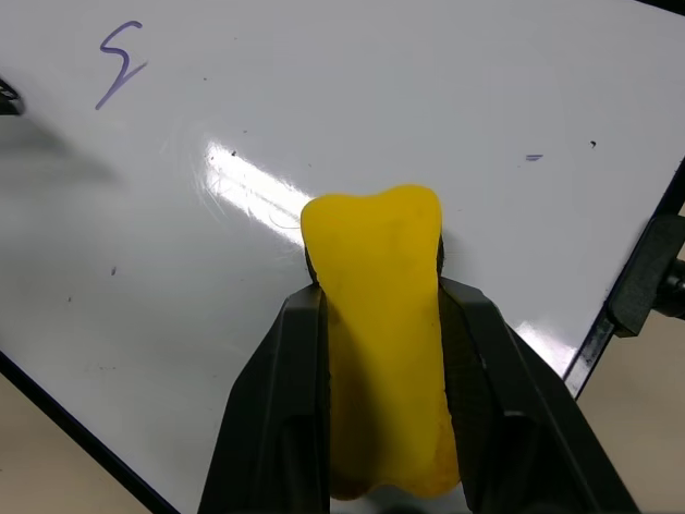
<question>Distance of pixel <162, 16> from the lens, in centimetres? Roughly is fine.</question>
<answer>16 cm, roughly.</answer>
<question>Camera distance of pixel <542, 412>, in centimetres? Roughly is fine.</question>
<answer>6 cm.</answer>
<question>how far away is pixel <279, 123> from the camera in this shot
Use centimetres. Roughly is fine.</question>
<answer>Roughly 14 cm.</answer>
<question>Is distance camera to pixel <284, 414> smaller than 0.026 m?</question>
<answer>No</answer>
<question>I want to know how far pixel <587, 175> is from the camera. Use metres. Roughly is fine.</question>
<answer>I'd say 0.12 m.</answer>
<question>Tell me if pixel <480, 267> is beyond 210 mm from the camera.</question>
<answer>No</answer>
